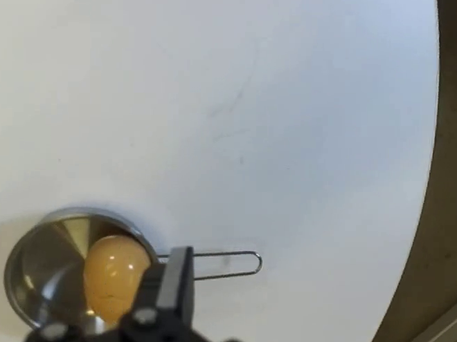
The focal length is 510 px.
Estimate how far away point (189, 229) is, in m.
0.348
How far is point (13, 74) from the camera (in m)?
0.290
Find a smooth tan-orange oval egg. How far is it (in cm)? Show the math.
Position in the image: (111, 274)
Edge pixels: (93, 313), (129, 237)
Size in pixels = sqrt((129 - 93)^2 + (313 - 237)^2) = 84 px
Physical size: about 5.4 cm
Distance = focal length * physical size / size in pixels = 510 * 5.4 / 84 = 32.8 cm
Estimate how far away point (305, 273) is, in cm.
37.6
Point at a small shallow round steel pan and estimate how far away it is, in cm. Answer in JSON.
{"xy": [51, 271], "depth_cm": 33.8}
